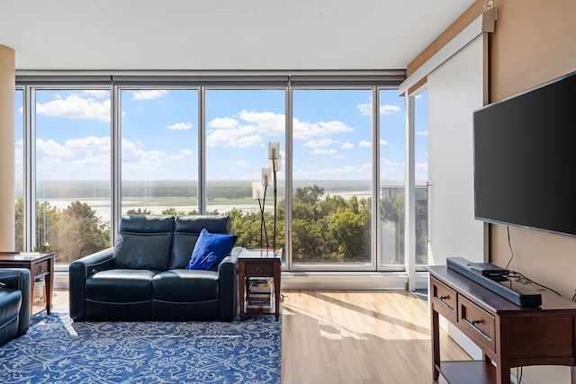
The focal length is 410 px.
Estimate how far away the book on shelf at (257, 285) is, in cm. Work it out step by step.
Edge pixels: (246, 285), (271, 285)
Actual size ~ 25.1 cm
Size in pixels = 271 - 246 = 25 px
Depth = focal length * actual size / size in pixels = 410 * 25.1 / 25 = 411.6 cm
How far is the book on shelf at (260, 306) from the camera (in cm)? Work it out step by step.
Edge pixels: (245, 305), (272, 306)
Actual size ~ 26.9 cm
Size in pixels = sqrt((272 - 245)**2 + (306 - 305)**2) = 27 px
Depth = focal length * actual size / size in pixels = 410 * 26.9 / 27 = 408.5 cm
